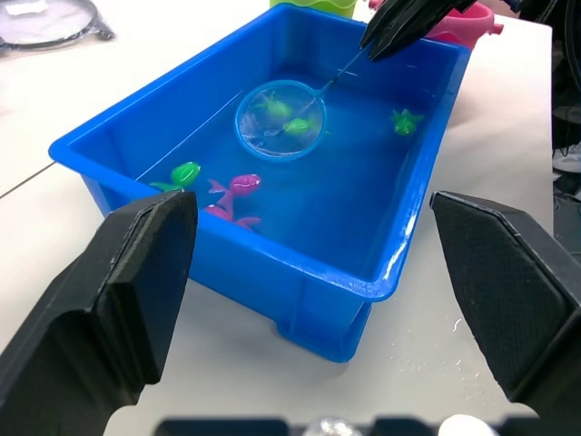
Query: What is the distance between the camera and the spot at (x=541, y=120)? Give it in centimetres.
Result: 38.5 centimetres
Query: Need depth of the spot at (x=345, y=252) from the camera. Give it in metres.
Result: 0.228 metres
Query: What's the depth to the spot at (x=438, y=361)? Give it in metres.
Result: 0.196 metres
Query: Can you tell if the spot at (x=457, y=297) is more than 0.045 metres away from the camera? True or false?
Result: True
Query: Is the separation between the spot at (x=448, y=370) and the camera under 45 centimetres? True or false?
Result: True
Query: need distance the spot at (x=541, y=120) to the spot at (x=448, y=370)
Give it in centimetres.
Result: 33.3 centimetres
